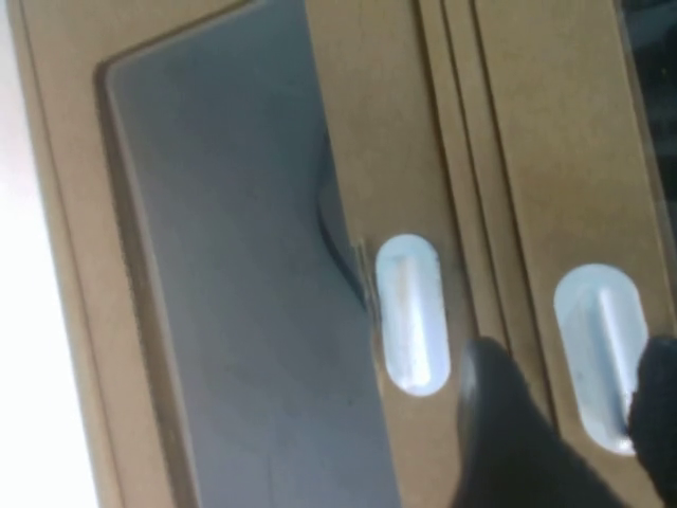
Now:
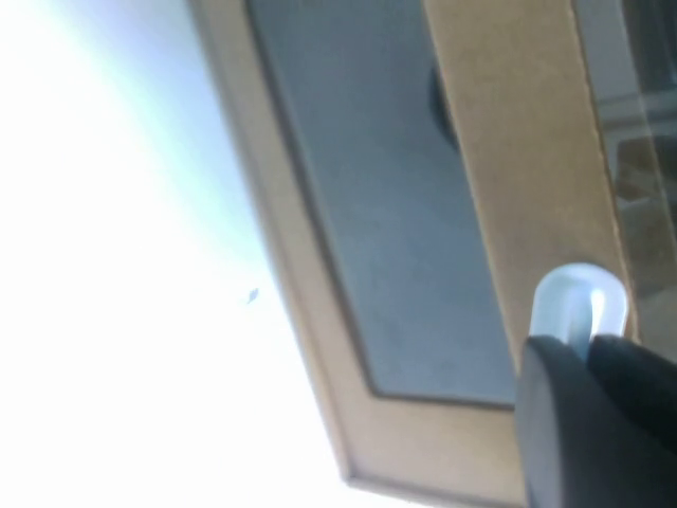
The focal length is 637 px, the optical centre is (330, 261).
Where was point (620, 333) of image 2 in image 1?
moved
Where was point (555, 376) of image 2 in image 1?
on the gripper
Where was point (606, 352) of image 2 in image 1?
on the gripper
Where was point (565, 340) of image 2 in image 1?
moved
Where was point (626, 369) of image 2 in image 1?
on the gripper
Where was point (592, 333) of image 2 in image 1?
moved
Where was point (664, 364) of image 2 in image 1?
on the gripper
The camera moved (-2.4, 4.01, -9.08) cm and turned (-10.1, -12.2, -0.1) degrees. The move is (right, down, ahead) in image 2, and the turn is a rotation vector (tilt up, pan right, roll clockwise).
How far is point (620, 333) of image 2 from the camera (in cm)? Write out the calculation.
In image 1: it moved, so can't triangulate
Depth ≈ 11.5 cm
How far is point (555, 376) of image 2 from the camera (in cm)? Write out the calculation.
In image 1: it moves with the camera, so can't triangulate
Depth ≈ 9.4 cm
